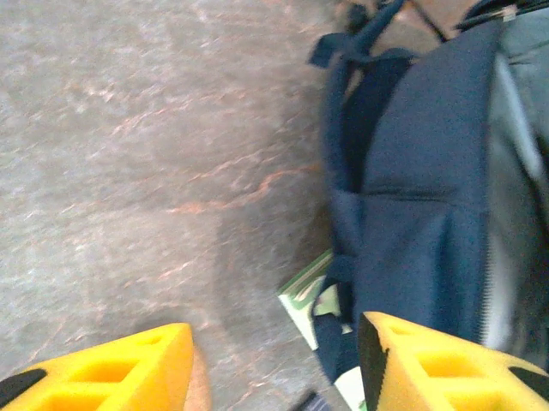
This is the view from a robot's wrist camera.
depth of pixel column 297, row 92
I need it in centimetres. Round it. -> 38 centimetres, roughly.
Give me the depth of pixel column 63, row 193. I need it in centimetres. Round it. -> It's 27 centimetres away.
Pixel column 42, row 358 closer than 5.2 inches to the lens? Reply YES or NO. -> NO
